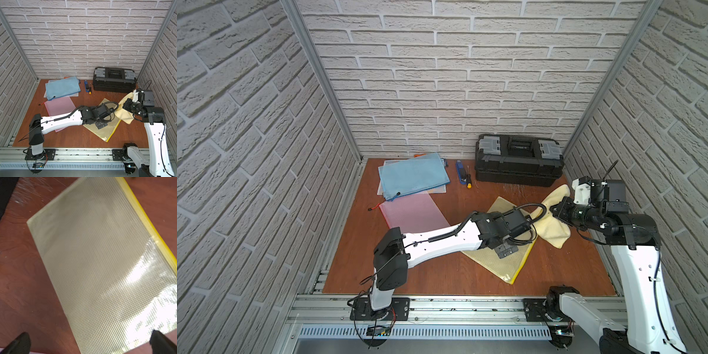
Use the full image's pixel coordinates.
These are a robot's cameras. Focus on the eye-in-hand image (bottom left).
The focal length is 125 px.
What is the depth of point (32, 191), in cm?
33.1
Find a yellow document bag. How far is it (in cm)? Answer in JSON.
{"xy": [109, 265], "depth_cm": 25.7}
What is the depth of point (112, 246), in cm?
25.7
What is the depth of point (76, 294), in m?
0.275
